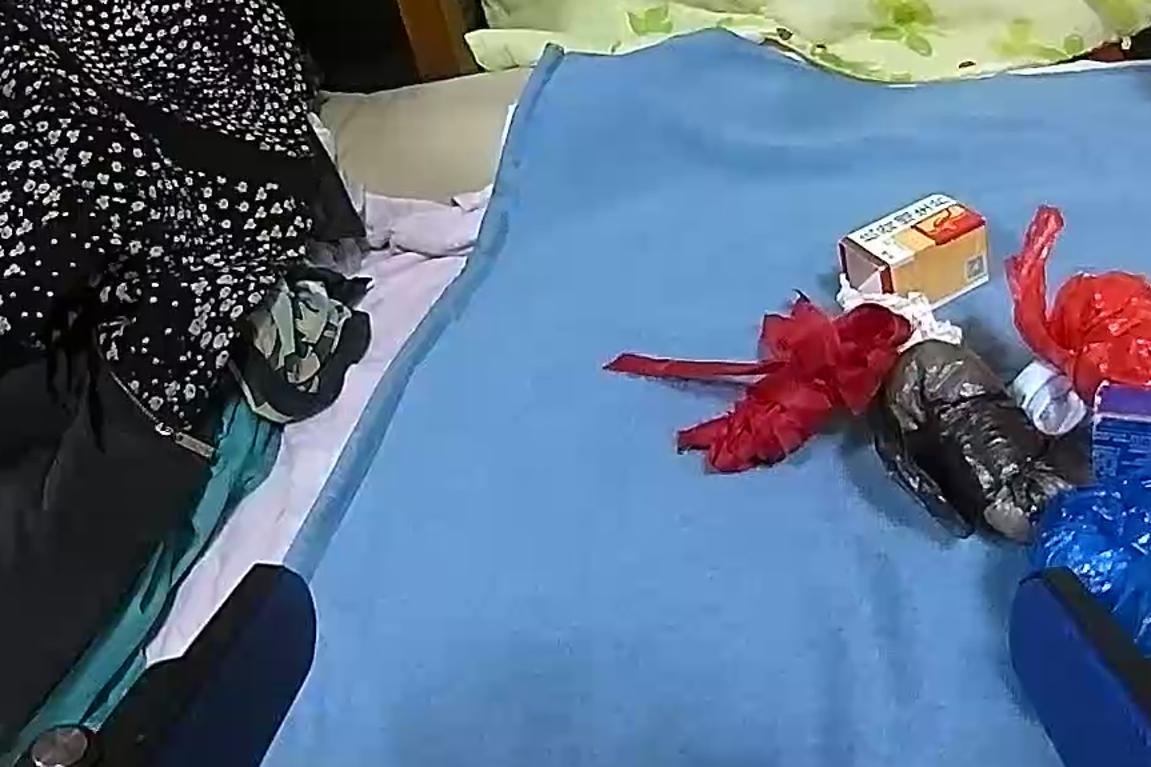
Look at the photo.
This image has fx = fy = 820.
Teleop here, how wide is the small carton at [927, 250] so I can set the jaws, in m? Use a full sentence.

The physical width of the small carton at [927, 250] comes out to 0.062 m.

Camera-to-red ribbon at [816, 364] range, in m? Use a full sentence.

The distance between the lens and the red ribbon at [816, 364] is 0.390 m.

Checking: how far is the small carton at [927, 250] from the red ribbon at [816, 364], in m? Use a full sentence.

The red ribbon at [816, 364] lies at a distance from the small carton at [927, 250] of about 0.125 m.

Distance of the blue blanket at [639, 714] from the lens, in m? Use a full sentence.

The photo places the blue blanket at [639, 714] at a depth of 0.311 m.

